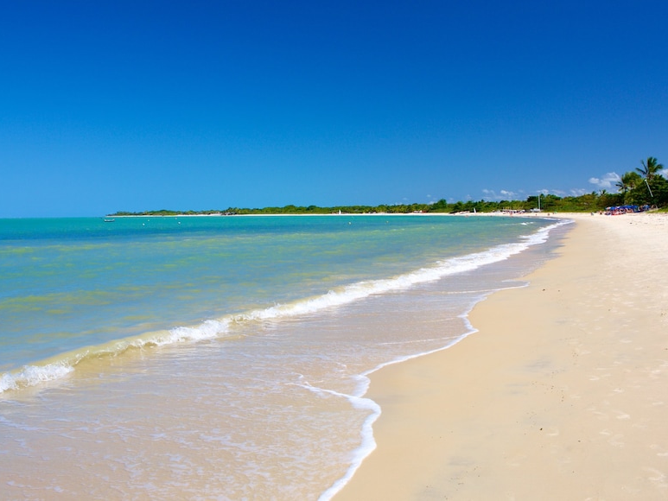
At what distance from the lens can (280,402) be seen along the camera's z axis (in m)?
5.35

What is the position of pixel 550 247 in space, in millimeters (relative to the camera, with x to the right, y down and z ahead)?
(11631, -157, 27152)

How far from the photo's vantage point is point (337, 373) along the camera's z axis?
20.9 ft

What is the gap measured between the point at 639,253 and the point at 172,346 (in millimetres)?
17568

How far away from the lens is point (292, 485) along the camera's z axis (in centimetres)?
366

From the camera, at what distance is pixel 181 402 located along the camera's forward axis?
543cm

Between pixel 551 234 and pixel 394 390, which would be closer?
pixel 394 390

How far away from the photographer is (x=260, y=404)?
5.30m

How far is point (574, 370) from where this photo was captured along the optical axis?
5.87 meters

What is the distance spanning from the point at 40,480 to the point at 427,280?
1265 centimetres

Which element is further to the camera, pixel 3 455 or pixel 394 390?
pixel 394 390

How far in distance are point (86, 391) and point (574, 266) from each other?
609 inches

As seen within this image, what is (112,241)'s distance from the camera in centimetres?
4409

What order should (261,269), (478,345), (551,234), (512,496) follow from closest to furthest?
(512,496) → (478,345) → (261,269) → (551,234)

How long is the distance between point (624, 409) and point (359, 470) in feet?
8.34

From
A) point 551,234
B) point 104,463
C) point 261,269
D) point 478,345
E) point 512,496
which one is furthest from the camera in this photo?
point 551,234

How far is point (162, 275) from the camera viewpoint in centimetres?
1721

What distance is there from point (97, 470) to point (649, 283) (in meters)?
11.7

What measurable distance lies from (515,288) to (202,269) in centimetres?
1152

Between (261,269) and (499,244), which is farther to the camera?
(499,244)

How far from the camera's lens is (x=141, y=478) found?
379 centimetres

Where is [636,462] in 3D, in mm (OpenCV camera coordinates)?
(2166, 1520, 3609)

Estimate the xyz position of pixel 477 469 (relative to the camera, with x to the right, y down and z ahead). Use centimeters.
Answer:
(106, 162, 372)
